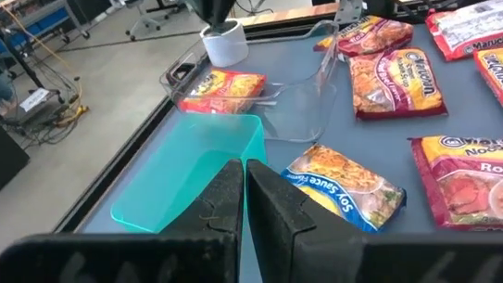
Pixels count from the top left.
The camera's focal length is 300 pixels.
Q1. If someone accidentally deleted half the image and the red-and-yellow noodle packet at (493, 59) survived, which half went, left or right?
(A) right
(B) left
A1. B

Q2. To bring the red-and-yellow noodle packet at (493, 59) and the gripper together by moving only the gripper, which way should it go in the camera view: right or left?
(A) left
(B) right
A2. B

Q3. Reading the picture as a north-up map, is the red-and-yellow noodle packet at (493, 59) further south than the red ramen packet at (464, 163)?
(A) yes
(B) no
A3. B

